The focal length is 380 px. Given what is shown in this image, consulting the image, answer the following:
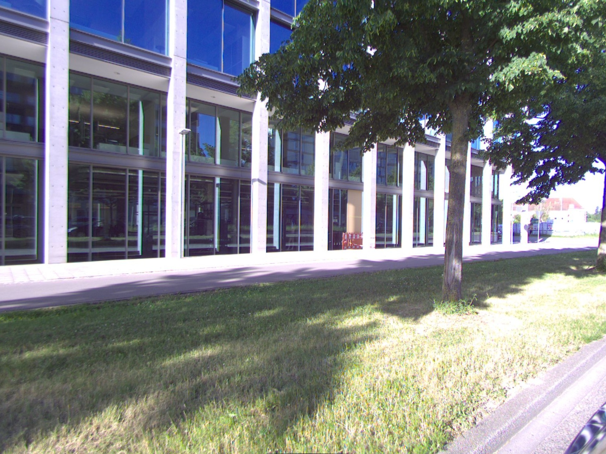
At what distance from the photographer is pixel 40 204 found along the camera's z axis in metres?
13.1

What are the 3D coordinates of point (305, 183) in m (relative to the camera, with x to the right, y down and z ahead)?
(0.15, -2.30, 20.59)

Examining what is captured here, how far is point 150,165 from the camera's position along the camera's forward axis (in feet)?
49.9

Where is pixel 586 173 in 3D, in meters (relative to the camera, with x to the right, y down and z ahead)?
(11.70, -2.11, 15.29)

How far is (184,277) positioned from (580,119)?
12.3 m

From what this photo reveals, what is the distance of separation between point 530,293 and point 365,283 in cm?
345

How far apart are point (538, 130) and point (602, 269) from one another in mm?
5138

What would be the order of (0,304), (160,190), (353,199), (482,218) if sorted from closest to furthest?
(0,304) < (160,190) < (353,199) < (482,218)

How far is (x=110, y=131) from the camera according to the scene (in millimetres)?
23828

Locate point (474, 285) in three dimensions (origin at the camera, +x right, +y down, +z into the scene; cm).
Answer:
(407, 134, 888)

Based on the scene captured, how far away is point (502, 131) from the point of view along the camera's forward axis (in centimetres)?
1344

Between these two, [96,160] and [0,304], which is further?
[96,160]

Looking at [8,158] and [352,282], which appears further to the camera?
[8,158]

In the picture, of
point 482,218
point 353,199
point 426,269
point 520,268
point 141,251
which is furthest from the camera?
point 482,218

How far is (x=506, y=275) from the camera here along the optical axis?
10619 millimetres

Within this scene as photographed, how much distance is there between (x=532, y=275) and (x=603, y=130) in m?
6.24

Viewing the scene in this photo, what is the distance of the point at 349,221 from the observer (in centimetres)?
2283

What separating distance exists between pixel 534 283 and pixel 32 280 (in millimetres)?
12098

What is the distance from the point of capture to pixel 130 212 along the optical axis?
49.1 feet

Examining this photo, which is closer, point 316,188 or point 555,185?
point 555,185

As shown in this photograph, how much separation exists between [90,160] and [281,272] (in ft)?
27.9

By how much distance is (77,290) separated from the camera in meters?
7.87

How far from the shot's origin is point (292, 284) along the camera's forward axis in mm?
9373
